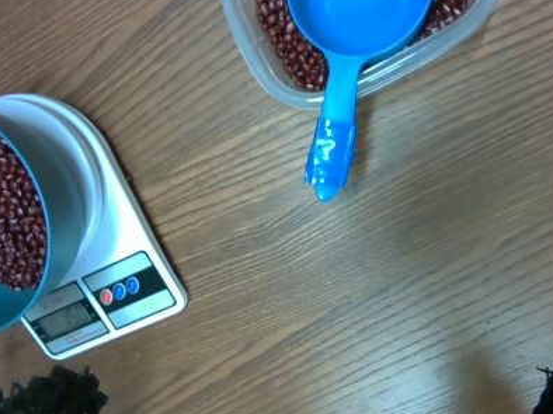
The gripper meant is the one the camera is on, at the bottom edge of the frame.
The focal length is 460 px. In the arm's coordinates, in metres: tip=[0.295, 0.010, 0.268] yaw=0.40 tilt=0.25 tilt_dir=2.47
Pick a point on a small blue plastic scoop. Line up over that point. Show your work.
Small blue plastic scoop: at (357, 16)
Spot straight below the gripper: (363, 201)
Gap right in the picture ~ -0.006 m
Gap up in the picture ~ 0.129 m
Picture right, in the arm's axes = (cos(yaw), sin(yaw)) = (cos(0.40), sin(0.40)) = (0.921, 0.389)
Picture up, in the arm's axes = (-sin(yaw), cos(yaw)) = (-0.389, 0.921)
Move = gap right * picture right + gap up * picture up = -0.006 * (0.921, 0.389) + 0.129 * (-0.389, 0.921) = (-0.056, 0.116) m
Goal = tip + move = (0.295, 0.010) + (-0.056, 0.116) = (0.239, 0.126) m
Distance to move = sqrt((-0.056)**2 + 0.116**2) = 0.129 m
Already lined up (within 0.02 m)? 0.129 >= 0.02, so no
